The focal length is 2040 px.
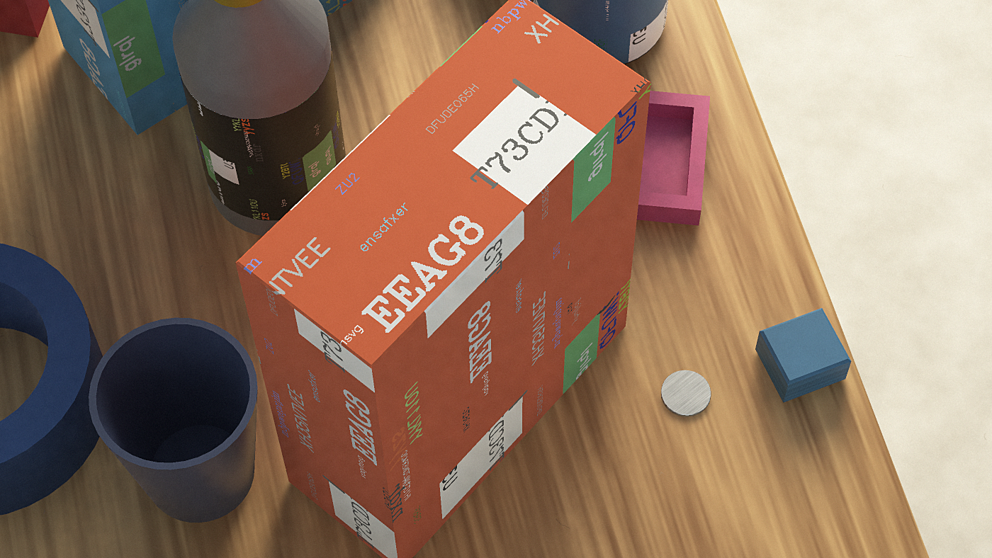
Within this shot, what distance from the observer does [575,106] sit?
75.3 centimetres

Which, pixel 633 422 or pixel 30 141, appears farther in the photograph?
pixel 30 141

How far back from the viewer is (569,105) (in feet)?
2.471

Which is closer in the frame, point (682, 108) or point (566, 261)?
point (566, 261)

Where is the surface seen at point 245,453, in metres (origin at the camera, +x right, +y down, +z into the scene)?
(-0.104, 0.072, 0.845)

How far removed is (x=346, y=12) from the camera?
1018mm

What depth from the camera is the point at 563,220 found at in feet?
2.534

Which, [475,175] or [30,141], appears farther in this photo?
[30,141]

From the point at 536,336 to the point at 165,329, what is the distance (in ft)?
0.505

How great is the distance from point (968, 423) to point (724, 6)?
45.9cm

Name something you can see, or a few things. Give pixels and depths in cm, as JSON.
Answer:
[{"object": "coin", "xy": [686, 393], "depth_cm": 91.3}, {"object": "cup", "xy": [180, 415], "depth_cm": 89.6}]

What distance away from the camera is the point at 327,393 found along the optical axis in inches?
29.91

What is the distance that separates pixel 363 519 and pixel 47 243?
21.9cm

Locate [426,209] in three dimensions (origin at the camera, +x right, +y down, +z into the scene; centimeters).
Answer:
(-2.5, -2.5, 73.2)

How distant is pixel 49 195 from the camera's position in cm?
96.8

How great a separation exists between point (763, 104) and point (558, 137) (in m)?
1.109

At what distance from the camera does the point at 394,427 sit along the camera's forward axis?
757mm

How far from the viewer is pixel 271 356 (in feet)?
2.545
